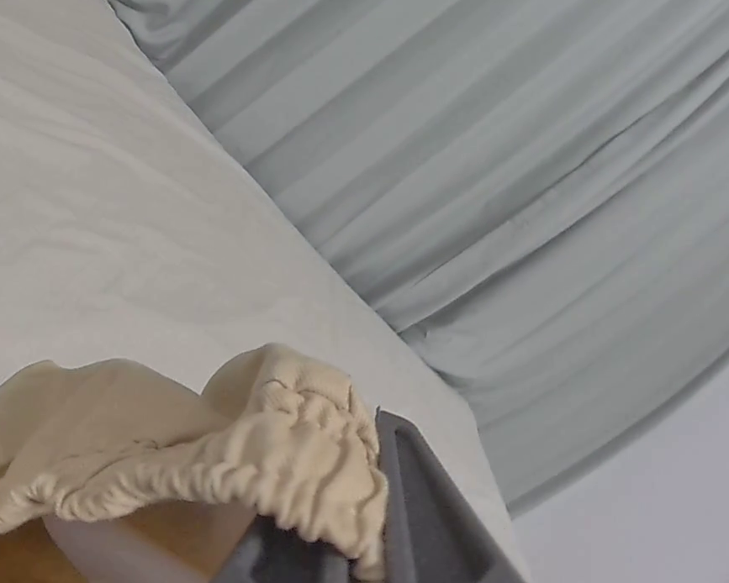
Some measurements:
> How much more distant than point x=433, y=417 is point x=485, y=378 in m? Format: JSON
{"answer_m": 0.35}
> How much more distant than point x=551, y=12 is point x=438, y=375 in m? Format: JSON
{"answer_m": 0.60}
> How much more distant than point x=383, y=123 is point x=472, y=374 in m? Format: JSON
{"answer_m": 0.44}
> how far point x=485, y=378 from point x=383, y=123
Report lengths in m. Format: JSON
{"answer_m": 1.00}
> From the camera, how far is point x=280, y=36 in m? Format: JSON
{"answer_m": 1.01}
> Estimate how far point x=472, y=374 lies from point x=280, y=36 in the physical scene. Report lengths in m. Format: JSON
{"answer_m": 1.28}
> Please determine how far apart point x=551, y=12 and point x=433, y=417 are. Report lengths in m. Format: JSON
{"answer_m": 1.20}
